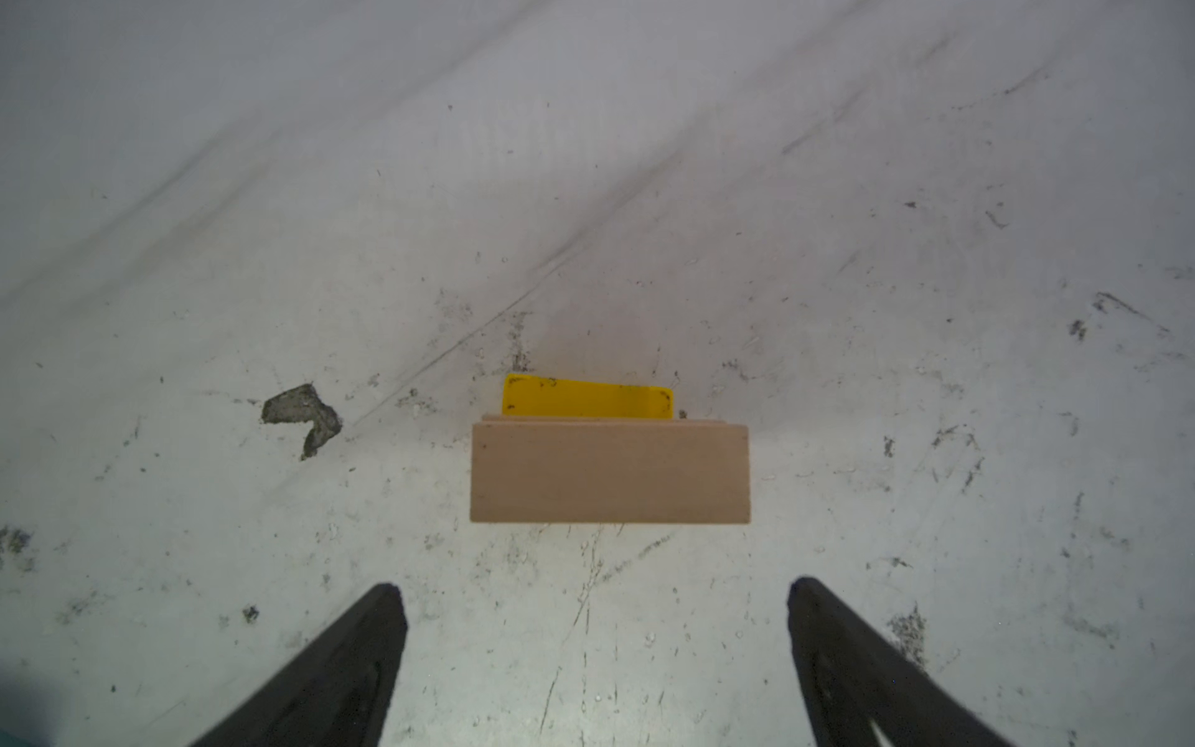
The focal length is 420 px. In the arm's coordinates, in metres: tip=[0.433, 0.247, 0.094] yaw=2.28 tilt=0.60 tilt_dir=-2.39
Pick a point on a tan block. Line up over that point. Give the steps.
Tan block: at (610, 472)
Going straight down, the gripper lands at: (591, 522)
Offset right in the picture ≈ 0.006 m
Offset up in the picture ≈ 0.025 m
Picture right, in the arm's axes = (cos(yaw), sin(yaw)) = (cos(2.28), sin(2.28)) = (-0.651, 0.759)
Picture up, in the arm's axes = (-sin(yaw), cos(yaw)) = (-0.759, -0.651)
Move = offset right * picture right + offset up * picture up = 0.006 * (-0.651, 0.759) + 0.025 * (-0.759, -0.651) = (-0.023, -0.012) m
New position = tip + move = (0.433, 0.247) + (-0.023, -0.012) = (0.410, 0.235) m
Distance to move = sqrt((-0.023)^2 + (-0.012)^2) = 0.026 m
Lined up before moving (within 0.02 m)? 0.026 >= 0.02, so no
